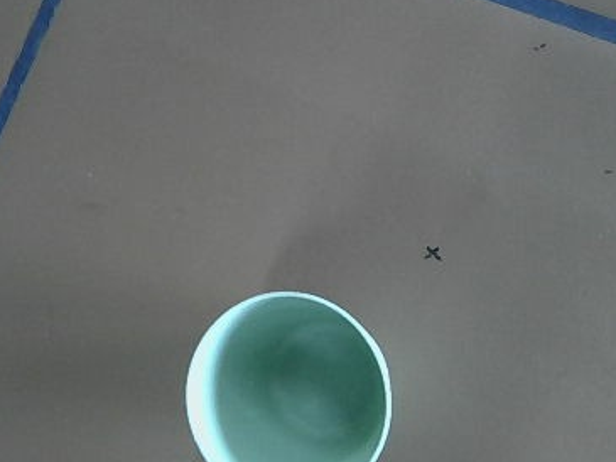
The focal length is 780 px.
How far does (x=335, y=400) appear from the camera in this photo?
1.164 ft

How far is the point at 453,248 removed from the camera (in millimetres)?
354

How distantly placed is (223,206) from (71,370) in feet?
0.366

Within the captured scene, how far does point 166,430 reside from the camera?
0.374 m

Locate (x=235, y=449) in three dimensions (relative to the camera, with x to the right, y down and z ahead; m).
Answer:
(-0.028, 0.085, 0.302)

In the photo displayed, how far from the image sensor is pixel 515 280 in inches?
13.66

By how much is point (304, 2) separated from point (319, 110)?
0.179 feet

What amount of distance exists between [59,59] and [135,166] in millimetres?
72

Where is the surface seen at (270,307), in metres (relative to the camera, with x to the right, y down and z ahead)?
(-0.015, 0.030, 0.306)

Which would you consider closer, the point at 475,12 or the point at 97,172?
the point at 475,12

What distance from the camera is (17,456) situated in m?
0.389

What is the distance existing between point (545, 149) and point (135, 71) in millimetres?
204

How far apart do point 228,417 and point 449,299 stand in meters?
0.113

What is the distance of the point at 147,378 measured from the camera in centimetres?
37.9

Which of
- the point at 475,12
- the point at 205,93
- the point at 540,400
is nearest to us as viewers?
the point at 540,400

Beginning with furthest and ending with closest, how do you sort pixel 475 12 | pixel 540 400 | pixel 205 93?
pixel 205 93 > pixel 475 12 > pixel 540 400

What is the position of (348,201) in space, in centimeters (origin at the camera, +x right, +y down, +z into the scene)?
(1.9, -1.4, 36.7)

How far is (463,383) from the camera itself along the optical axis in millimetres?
347

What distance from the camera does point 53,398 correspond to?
1.272ft

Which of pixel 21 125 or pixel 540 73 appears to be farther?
pixel 21 125

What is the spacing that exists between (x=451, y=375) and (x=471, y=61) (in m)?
0.144

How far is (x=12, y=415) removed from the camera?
0.392m
